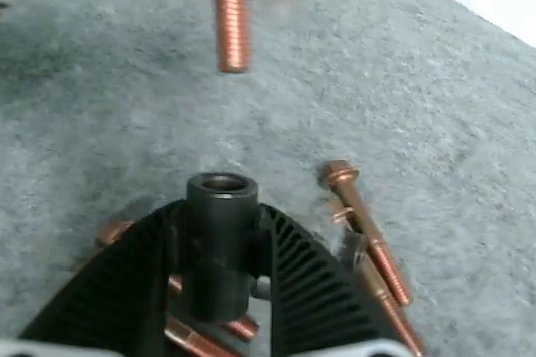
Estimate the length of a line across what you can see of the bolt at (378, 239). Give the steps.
Actual size ≈ 7.1 cm
Edges: (332, 161), (413, 297)
Size in pixels = √((413 − 332)² + (297 − 161)²) = 158 px
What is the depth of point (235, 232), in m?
0.114
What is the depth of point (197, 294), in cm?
11.7
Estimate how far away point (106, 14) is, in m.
0.287
